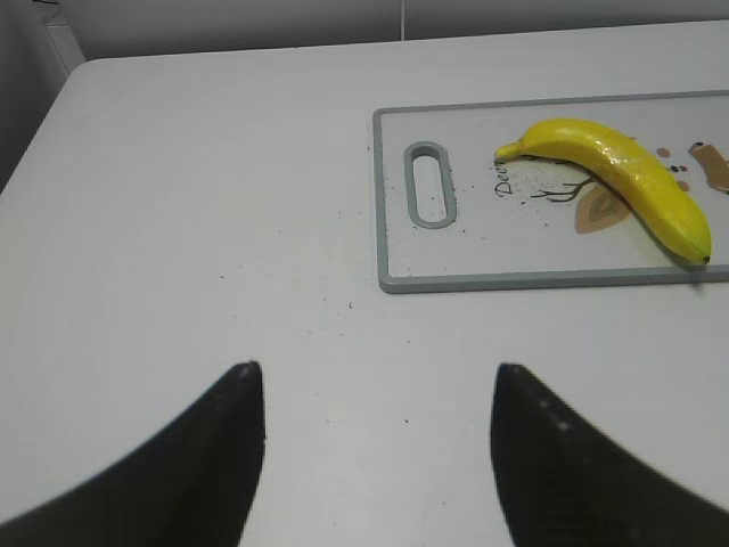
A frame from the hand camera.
The side offset from the fingertips to the board located at column 456, row 268 works out to 6.3 centimetres to the right.
Along the camera's viewing axis, the board located at column 456, row 268 is 42.7 centimetres out.
